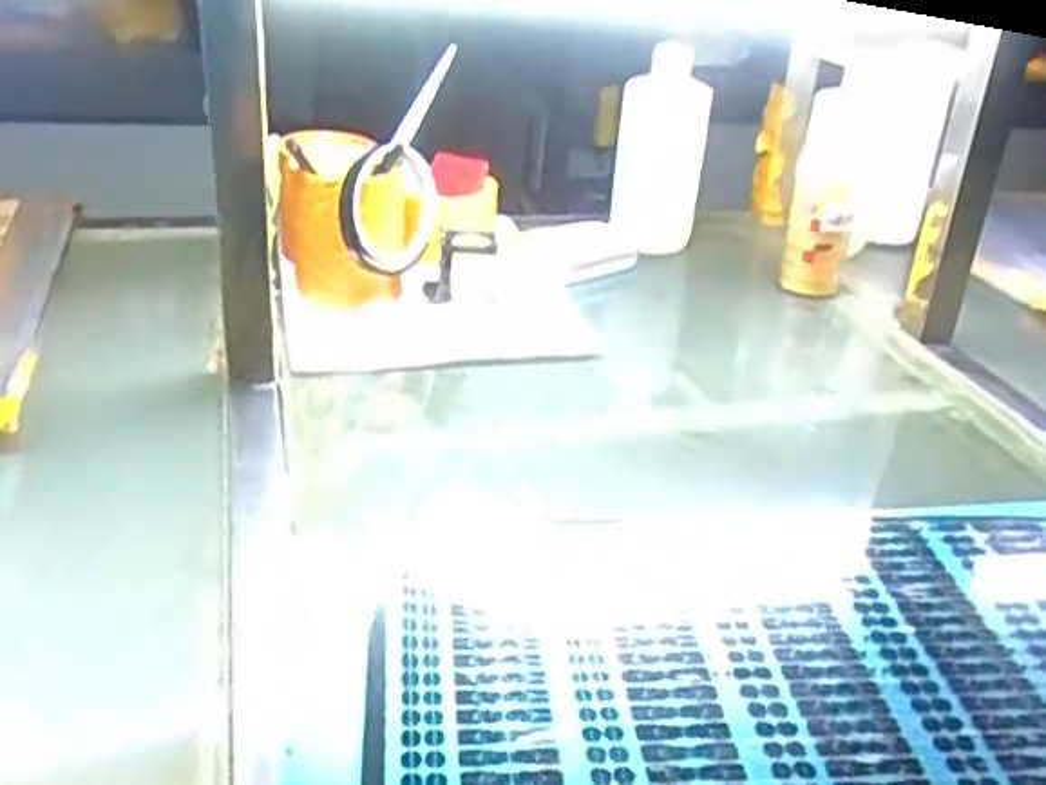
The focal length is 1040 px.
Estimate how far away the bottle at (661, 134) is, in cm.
84.3
